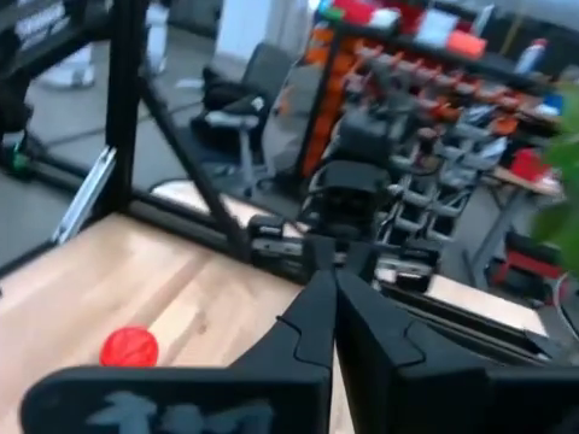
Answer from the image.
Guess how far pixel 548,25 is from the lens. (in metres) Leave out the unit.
3.28
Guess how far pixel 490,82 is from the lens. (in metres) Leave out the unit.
1.80
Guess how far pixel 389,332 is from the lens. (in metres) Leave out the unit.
0.07
